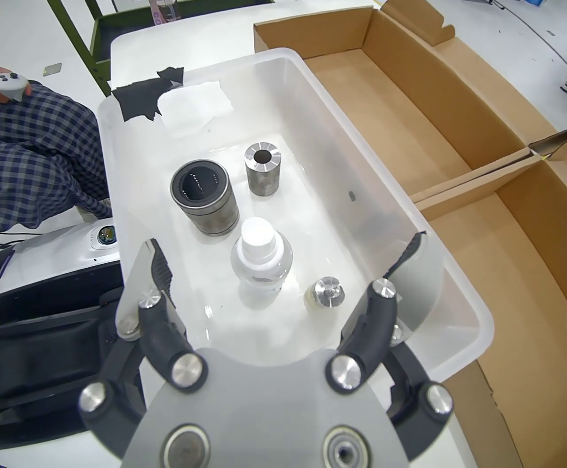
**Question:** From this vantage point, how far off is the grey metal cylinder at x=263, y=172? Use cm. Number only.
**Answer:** 21.1

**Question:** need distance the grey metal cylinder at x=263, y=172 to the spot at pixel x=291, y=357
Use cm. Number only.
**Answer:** 17.9

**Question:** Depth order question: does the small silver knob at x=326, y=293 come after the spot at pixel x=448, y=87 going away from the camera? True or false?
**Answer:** False

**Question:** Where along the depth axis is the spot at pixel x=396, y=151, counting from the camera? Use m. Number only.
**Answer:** 0.278

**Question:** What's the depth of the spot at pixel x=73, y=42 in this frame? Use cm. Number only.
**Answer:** 48.6

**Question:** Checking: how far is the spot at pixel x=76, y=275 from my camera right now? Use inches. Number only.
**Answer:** 17.5

